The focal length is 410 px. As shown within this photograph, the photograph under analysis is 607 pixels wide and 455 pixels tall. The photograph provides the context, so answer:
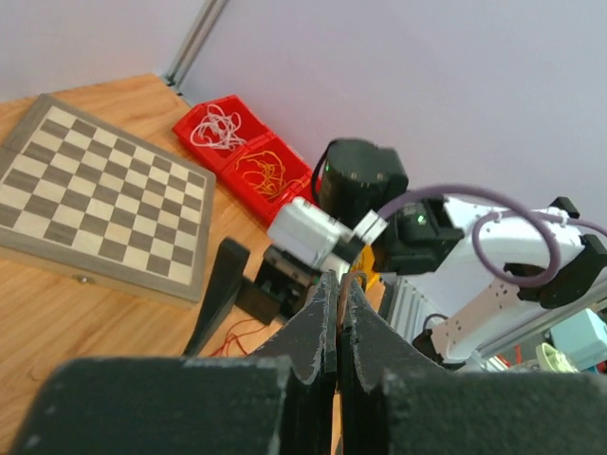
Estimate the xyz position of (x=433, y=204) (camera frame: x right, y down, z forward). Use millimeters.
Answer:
(136, -24, 418)

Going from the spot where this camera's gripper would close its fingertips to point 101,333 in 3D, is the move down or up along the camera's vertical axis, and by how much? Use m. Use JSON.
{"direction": "down", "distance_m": 0.109}

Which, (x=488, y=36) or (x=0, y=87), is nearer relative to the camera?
(x=0, y=87)

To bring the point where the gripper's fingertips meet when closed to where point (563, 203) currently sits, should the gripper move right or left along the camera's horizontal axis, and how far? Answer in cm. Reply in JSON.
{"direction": "right", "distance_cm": 31.6}

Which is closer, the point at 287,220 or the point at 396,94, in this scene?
the point at 287,220

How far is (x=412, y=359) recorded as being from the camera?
0.072 meters

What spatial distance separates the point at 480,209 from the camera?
1.417ft

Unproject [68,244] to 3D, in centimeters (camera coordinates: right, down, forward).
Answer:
(-29.0, 2.1, 53.6)

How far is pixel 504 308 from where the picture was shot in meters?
0.561

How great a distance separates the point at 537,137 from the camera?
0.776 m

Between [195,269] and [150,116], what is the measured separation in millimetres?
364

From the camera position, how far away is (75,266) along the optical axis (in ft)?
1.719

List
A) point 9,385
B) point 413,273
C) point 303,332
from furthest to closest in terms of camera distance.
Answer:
point 9,385
point 413,273
point 303,332

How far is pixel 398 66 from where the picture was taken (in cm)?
81.6

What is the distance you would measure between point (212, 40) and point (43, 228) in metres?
0.585

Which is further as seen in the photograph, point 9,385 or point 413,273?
point 9,385

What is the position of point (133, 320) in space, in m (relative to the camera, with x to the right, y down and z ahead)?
(-0.217, 0.121, 0.548)

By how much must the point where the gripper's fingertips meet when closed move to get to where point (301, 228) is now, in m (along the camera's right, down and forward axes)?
(-0.014, -0.018, 0.118)

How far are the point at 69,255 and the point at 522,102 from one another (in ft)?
2.614

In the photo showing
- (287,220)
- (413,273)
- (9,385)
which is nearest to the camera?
(287,220)

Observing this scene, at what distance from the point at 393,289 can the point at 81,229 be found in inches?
27.41

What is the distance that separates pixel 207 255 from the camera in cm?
68.8

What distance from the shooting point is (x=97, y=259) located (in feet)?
1.789

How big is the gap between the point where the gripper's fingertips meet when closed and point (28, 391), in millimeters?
436

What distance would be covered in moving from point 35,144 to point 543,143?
86.7 cm

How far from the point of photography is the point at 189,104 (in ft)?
3.134

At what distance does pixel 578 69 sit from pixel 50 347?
3.005 feet
